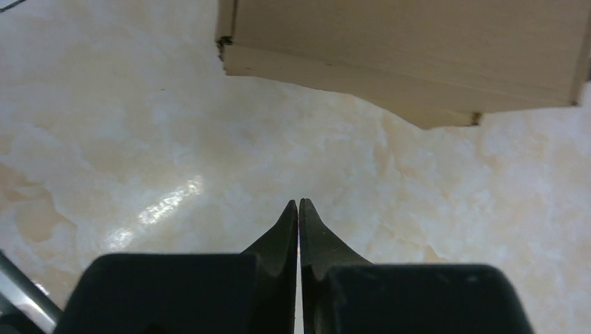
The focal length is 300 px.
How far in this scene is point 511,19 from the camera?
13.7 centimetres

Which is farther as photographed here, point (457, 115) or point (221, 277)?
point (457, 115)

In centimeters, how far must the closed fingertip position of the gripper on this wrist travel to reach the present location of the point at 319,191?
8.8

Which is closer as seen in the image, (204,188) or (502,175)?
(204,188)

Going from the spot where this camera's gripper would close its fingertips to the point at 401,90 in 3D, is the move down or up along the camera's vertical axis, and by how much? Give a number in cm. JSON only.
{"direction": "up", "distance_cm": 6.3}

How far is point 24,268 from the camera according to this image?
193 mm

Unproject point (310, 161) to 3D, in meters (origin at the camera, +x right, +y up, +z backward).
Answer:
(0.008, 0.004, -0.231)

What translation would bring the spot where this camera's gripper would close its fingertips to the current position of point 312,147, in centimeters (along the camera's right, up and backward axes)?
(0.9, 3.4, -8.1)

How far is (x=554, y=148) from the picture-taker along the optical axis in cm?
29.1

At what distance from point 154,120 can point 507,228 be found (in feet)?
1.062

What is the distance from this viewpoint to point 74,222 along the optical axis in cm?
19.7

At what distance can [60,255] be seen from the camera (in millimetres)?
197

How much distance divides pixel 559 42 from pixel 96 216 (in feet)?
0.935

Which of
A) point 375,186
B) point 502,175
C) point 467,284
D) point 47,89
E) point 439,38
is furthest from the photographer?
point 502,175

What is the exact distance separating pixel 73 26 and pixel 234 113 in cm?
10.9

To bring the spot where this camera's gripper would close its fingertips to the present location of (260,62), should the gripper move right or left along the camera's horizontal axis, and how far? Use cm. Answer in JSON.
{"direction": "left", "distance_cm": 2.0}

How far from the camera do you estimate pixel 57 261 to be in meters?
0.197

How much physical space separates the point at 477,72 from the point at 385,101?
9.2 cm

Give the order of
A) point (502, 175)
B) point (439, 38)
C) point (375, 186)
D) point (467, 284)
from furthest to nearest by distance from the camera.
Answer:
1. point (502, 175)
2. point (375, 186)
3. point (439, 38)
4. point (467, 284)

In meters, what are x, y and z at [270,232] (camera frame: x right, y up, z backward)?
(-0.010, -0.022, -0.102)

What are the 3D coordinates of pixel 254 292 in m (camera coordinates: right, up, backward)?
(-0.005, -0.013, -0.031)

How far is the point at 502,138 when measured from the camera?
27.3 centimetres

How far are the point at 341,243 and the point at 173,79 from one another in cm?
16.6

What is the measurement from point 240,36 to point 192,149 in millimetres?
115

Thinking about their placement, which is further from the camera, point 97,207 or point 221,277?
point 97,207

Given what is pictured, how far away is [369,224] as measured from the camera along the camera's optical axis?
0.250 m

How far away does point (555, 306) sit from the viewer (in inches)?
12.49
